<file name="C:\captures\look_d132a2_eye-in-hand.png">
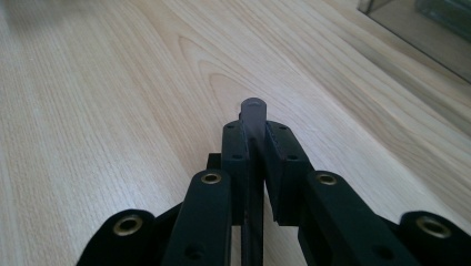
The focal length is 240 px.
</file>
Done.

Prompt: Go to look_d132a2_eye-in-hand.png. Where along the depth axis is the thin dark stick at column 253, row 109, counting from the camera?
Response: roughly 94mm

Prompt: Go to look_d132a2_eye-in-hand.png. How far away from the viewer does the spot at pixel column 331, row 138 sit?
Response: roughly 129mm

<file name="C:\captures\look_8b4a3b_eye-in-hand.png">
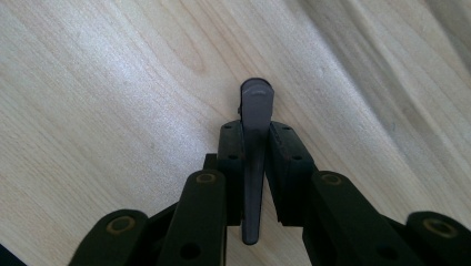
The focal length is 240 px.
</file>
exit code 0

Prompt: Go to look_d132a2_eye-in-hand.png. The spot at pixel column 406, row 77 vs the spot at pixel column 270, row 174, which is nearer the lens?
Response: the spot at pixel column 270, row 174

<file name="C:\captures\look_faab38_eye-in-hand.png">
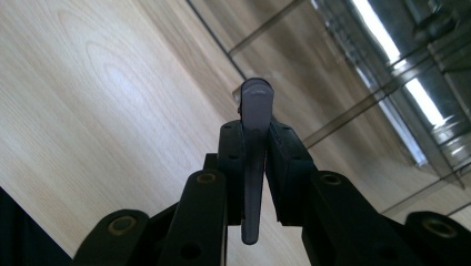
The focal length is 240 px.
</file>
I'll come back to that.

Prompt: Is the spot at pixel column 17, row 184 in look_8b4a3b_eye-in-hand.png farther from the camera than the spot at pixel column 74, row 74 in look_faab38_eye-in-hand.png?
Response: no

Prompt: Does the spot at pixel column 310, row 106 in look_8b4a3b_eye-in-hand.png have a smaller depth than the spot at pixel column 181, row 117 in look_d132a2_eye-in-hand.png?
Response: yes

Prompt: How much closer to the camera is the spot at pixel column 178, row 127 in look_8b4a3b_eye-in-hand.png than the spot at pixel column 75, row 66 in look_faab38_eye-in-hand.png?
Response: 78mm

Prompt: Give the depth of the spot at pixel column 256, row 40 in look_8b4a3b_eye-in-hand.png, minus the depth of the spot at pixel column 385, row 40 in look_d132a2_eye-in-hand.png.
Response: -65mm

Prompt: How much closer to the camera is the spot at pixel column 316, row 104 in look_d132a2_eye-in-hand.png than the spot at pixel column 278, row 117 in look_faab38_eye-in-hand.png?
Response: 49mm

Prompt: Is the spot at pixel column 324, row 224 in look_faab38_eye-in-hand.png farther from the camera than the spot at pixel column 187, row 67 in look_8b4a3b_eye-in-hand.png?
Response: no

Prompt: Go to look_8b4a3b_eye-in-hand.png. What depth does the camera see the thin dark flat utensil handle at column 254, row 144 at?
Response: roughly 92mm

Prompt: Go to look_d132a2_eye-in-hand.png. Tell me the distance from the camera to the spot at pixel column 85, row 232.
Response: roughly 110mm

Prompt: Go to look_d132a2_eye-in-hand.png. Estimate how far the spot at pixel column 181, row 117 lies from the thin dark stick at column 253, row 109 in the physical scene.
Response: roughly 60mm

